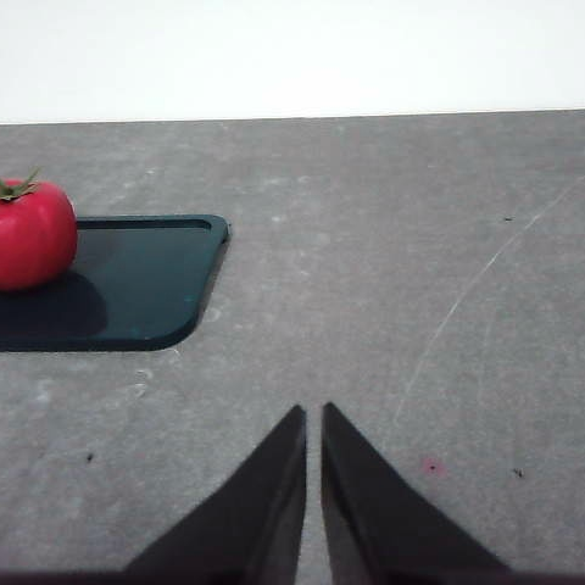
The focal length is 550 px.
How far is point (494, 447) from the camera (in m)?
0.25
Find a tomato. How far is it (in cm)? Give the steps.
Location: (4, 232)
Endpoints: (3, 181), (8, 291)
Apparent span = sqrt((8 - 3)**2 + (291 - 181)**2) = 110 px
True span ~ 7.0 cm
Distance from the camera = focal length * true span / apparent span = 550 * 7.0 / 110 = 35.0 cm
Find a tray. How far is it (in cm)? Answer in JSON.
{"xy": [134, 289], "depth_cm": 36.9}
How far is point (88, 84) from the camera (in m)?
0.67
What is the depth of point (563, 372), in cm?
29.3
